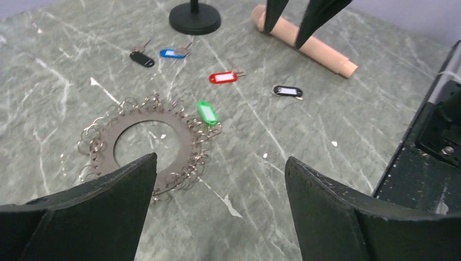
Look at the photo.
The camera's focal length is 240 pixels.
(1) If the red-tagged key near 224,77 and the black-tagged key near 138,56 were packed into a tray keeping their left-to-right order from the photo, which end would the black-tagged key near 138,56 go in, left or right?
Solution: Left.
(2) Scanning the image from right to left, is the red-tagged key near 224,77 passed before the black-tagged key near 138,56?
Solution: Yes.
